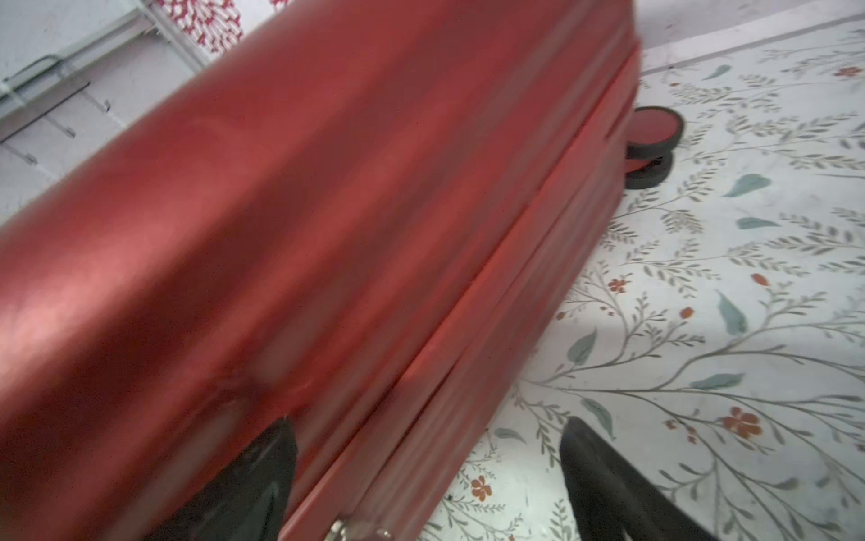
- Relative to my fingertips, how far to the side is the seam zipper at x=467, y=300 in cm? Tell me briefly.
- Estimate: 1.7cm to the right.
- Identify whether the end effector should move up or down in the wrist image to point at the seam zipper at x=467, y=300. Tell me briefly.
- Up in the wrist-cam view.
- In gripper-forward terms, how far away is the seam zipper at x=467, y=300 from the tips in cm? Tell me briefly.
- 5.3cm from the fingertips.
